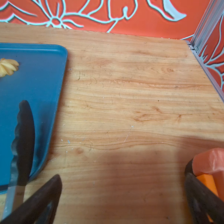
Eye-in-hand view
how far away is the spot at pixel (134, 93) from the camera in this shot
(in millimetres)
239
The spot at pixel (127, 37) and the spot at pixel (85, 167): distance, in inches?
14
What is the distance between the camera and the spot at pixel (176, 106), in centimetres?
22
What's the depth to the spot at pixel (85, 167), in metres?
0.16
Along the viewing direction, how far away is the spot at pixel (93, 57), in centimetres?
30
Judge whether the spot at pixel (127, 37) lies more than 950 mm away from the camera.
No.
